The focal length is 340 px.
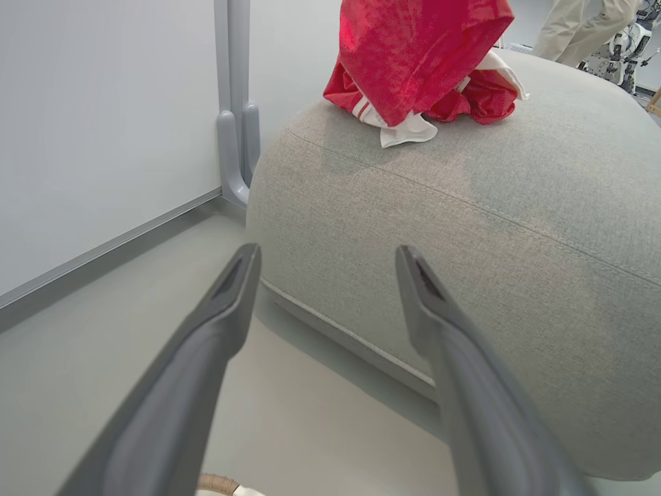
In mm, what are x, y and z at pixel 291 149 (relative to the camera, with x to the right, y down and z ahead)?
(-45, -115, 384)

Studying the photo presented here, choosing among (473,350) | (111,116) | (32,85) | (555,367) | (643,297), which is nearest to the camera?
(473,350)

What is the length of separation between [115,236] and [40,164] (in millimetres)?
171

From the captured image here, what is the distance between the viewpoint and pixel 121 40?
0.417 m

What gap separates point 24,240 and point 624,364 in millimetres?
694

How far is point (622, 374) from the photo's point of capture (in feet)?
0.953

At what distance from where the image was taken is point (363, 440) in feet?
1.498

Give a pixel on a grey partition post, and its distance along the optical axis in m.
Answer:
(231, 138), 0.654 m

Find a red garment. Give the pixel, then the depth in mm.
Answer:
(421,47), 282 mm

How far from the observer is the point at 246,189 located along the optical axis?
2.344ft

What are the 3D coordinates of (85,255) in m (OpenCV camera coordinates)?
(-0.394, 0.012, 0.518)

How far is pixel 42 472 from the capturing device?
1.178ft

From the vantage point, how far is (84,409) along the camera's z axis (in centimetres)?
41.8

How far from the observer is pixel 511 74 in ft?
1.107

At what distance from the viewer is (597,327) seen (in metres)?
0.287

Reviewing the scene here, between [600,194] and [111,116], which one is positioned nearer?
[600,194]

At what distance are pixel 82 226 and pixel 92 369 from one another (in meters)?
0.214

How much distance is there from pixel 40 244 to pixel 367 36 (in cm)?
50.8

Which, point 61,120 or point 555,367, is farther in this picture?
point 61,120
